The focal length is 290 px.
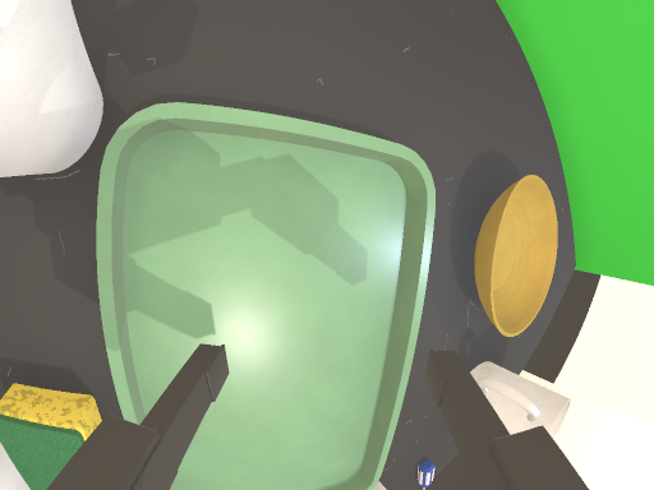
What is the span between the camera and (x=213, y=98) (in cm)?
12.3

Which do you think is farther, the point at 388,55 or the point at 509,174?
the point at 509,174

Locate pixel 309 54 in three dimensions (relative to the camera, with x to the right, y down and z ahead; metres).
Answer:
(-0.010, -0.111, 0.140)

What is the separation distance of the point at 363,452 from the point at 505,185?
0.273 m

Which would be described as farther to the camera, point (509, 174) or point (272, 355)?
point (509, 174)

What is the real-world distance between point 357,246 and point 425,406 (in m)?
0.176

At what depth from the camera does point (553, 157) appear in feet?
0.947

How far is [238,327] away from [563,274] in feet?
1.554

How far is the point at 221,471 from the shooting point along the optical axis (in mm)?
145

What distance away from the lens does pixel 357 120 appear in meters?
0.159

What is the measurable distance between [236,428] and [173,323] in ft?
0.263

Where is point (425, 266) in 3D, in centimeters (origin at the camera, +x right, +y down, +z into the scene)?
(6.0, 1.3, 16.5)

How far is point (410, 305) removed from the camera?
169 millimetres

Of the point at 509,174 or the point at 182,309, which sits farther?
the point at 509,174

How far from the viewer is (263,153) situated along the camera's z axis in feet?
0.445

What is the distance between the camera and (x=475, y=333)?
0.788 feet

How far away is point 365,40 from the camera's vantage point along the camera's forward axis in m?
0.154

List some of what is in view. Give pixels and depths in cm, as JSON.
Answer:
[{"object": "mug", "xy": [514, 412], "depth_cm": 18.4}, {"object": "tray", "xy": [267, 285], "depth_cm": 14.5}, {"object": "sponge", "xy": [67, 417], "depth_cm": 8.2}, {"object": "screwdriver", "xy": [425, 474], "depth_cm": 23.0}, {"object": "bowl", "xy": [516, 254], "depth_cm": 24.7}]
